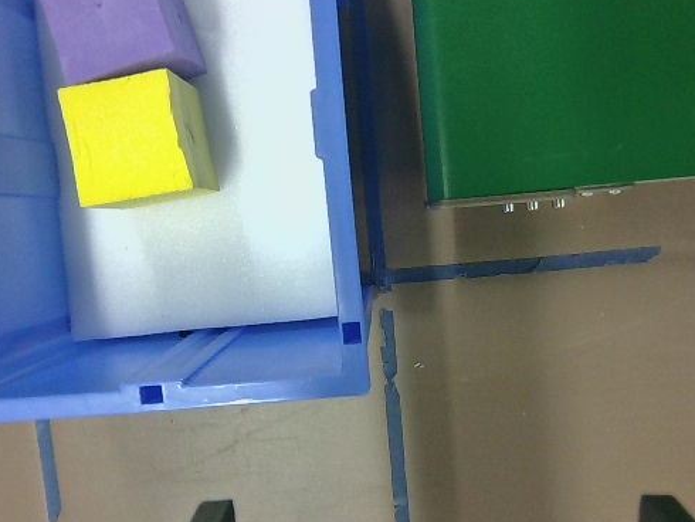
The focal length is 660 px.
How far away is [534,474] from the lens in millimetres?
440

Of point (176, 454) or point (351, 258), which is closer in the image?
point (351, 258)

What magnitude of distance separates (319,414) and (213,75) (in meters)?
0.229

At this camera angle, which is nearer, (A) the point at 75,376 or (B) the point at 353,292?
(B) the point at 353,292

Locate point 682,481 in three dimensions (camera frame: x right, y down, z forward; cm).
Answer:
(22.9, 15.1, 43.2)

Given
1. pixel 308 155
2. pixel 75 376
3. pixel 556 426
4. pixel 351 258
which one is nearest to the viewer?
pixel 351 258

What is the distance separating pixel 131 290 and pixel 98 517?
0.175 meters

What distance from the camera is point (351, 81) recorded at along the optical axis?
426 mm

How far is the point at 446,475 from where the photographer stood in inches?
17.49

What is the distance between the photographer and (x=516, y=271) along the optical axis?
429 millimetres

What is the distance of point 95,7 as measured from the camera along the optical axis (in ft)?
1.132

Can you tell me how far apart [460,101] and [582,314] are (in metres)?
0.171

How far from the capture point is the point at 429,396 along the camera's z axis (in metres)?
0.441

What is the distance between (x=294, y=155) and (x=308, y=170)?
0.013m

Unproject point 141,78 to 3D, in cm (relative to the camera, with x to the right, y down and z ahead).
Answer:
(-10.5, -9.3, 34.5)

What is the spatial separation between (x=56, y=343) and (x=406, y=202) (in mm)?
231

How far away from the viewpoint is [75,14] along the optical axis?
1.135 feet

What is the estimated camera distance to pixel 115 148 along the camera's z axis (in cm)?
34.8

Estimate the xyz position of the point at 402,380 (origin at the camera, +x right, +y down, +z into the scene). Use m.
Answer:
(0.037, 0.081, 0.441)

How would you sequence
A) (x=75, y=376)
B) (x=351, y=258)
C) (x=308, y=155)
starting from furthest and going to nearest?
(x=308, y=155) → (x=75, y=376) → (x=351, y=258)

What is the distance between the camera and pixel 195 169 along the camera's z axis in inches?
14.15

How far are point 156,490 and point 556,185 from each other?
1.102 ft

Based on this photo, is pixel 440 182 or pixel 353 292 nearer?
pixel 353 292
